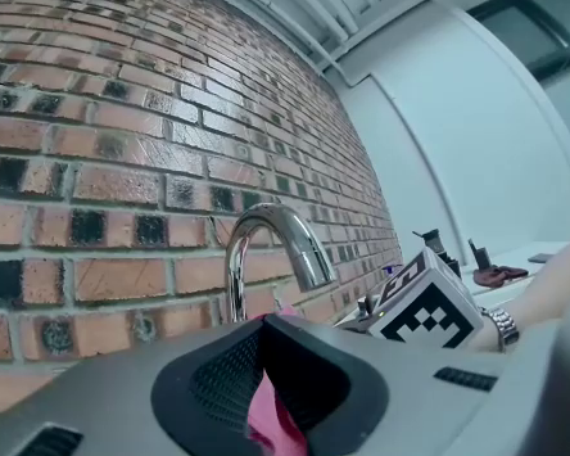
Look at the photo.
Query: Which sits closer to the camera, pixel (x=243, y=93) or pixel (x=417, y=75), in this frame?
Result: pixel (x=243, y=93)
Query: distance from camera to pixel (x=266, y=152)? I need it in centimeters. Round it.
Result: around 46 cm
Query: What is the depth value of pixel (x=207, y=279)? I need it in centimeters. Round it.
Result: around 26 cm
